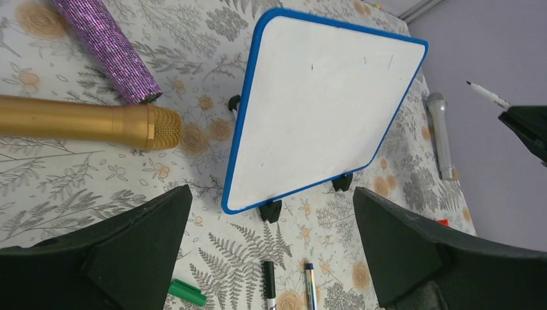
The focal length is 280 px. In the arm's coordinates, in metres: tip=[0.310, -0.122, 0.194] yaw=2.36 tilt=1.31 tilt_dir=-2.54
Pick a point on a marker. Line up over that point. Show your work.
Marker: pixel (498, 99)
Going straight down, the gripper lands at: (173, 228)
Error right in the picture ≈ 0.358 m
Error up in the picture ≈ 0.180 m
Picture right, in the arm's axes = (cos(yaw), sin(yaw)) = (cos(2.36), sin(2.36)) = (-0.710, 0.704)
Picture up, in the arm's axes = (-sin(yaw), cos(yaw)) = (-0.704, -0.710)
Move = error right · picture right + error up · picture up = 0.358 · (-0.710, 0.704) + 0.180 · (-0.704, -0.710) = (-0.381, 0.124) m
New position = tip + move = (0.310, -0.122) + (-0.381, 0.124) = (-0.071, 0.002) m
Length of the move = √((-0.381)² + 0.124²) = 0.401 m
Lined up to begin with (within 0.02 m)? 0.401 ≥ 0.02, so no
